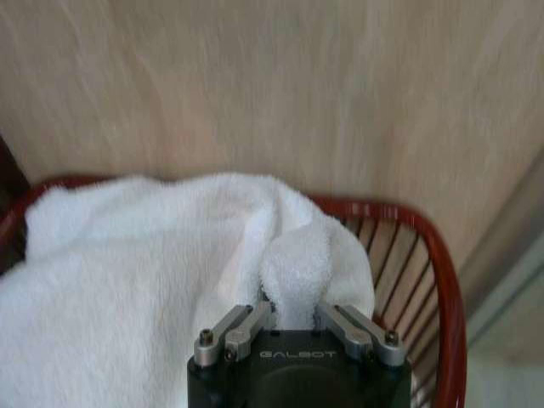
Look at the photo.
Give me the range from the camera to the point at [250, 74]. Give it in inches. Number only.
9
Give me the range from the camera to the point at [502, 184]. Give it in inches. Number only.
10
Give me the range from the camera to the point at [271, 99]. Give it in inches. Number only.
9
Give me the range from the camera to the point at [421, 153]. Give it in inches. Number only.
10
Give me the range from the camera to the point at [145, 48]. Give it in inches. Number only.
8
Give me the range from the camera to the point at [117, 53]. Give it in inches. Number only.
8
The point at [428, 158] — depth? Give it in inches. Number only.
10
